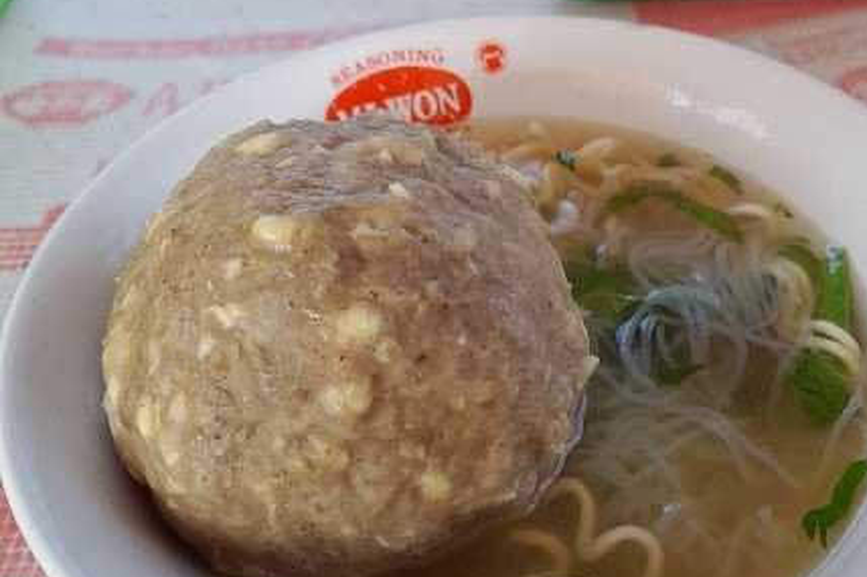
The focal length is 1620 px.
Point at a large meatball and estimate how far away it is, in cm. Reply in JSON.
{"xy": [343, 351], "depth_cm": 27.8}
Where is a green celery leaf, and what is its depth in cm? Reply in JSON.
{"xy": [837, 501], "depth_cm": 32.2}
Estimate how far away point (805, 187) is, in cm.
37.3
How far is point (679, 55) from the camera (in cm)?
38.9
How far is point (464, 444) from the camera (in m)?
0.288
